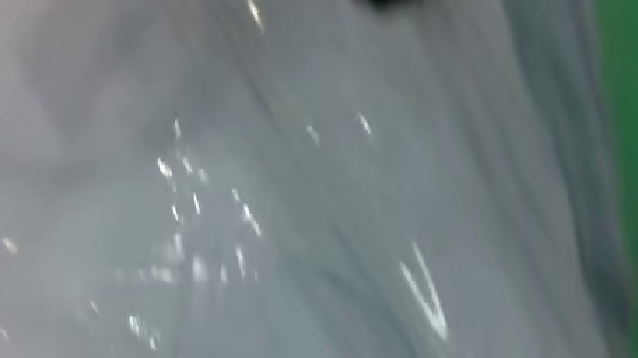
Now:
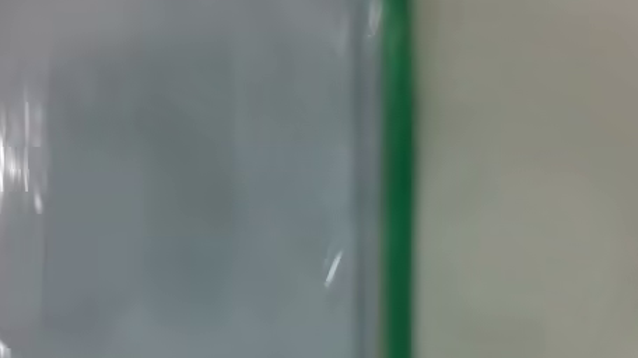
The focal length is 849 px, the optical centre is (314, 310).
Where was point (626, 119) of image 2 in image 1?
out of view
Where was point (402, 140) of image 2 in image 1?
out of view
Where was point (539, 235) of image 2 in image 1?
out of view
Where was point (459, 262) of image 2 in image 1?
out of view
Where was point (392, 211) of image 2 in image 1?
out of view
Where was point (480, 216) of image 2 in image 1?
out of view
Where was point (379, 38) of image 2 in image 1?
out of view
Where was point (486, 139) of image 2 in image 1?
out of view
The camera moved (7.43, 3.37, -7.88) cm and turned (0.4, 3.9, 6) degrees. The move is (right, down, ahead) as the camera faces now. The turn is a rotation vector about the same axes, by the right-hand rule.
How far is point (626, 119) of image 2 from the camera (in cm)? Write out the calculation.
Same point in image 1: out of view, so can't triangulate
Estimated depth ≈ 27.5 cm
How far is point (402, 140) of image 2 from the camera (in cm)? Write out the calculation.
Same point in image 1: out of view, so can't triangulate
Estimated depth ≈ 28.5 cm
